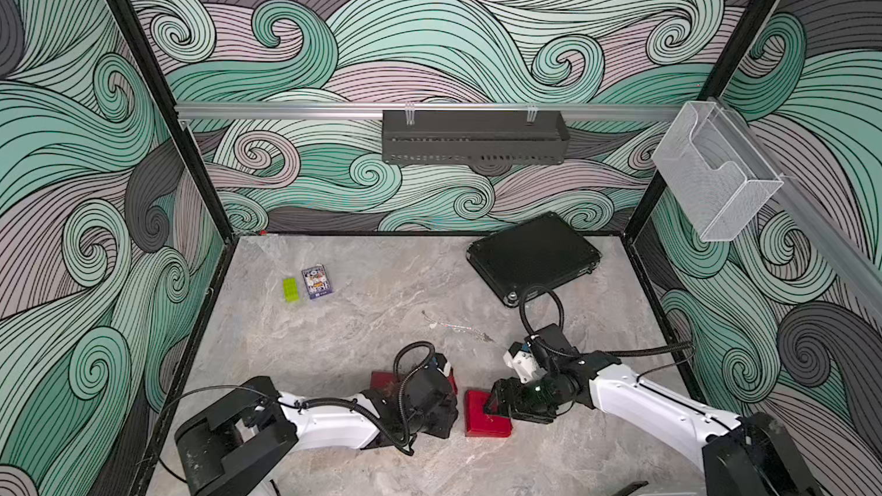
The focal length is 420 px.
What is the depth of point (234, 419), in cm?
46.7
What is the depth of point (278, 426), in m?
0.457
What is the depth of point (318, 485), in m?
0.806
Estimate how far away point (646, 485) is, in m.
0.661
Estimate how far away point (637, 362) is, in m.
0.973
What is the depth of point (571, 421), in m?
0.885
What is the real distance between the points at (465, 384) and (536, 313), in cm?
27.3
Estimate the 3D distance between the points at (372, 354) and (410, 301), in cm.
17.4
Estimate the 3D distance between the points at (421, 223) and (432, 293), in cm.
25.7
